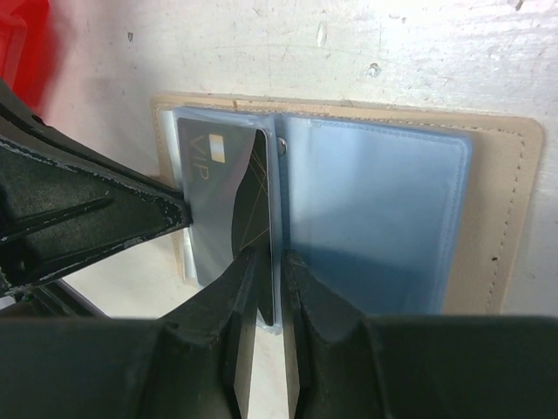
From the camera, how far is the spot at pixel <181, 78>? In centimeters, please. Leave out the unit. 17.0
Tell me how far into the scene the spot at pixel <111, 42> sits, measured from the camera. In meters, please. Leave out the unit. 0.198
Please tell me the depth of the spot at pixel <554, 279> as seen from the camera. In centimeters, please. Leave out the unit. 9.9
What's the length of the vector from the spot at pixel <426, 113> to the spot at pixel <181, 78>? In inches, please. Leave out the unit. 4.4
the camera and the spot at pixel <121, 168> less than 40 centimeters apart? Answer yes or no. Yes
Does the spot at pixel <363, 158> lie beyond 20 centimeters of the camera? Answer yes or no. No
